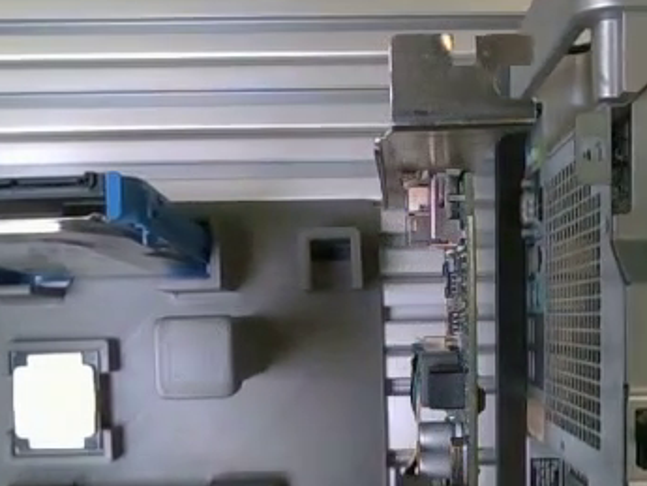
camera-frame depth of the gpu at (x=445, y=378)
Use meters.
0.159 metres

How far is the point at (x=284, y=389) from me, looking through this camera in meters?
0.396 metres

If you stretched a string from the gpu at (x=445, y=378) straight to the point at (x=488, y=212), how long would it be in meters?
0.234 metres

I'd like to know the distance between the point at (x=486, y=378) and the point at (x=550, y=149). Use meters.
0.122 metres

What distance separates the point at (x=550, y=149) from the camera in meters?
0.334 metres

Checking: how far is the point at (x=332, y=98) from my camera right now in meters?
0.414 metres

